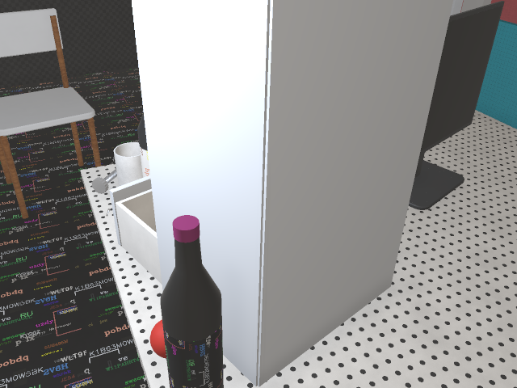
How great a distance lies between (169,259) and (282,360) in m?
0.239

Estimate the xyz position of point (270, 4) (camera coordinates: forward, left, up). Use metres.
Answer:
(0.445, -0.011, 0.171)

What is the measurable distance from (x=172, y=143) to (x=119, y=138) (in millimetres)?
2586

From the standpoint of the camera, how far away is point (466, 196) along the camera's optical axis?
119.1 centimetres

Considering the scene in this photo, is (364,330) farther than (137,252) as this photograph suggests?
No

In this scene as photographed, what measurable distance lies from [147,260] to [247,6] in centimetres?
57.1

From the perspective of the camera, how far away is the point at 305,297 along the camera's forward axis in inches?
27.89

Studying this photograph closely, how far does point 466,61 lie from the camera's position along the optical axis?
116.3cm

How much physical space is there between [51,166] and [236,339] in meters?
2.398

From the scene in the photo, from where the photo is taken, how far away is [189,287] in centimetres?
57.8

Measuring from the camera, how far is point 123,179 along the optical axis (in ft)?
3.803

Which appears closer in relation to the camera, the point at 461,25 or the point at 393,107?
the point at 393,107

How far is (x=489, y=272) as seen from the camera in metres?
0.954

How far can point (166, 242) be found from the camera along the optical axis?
0.790m

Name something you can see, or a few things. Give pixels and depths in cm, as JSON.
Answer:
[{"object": "bottle", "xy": [191, 314], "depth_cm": 58.3}]

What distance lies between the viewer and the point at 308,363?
0.763 meters

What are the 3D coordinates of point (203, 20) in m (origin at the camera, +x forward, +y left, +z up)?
(0.520, 0.058, 0.183)

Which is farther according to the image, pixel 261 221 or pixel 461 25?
pixel 461 25
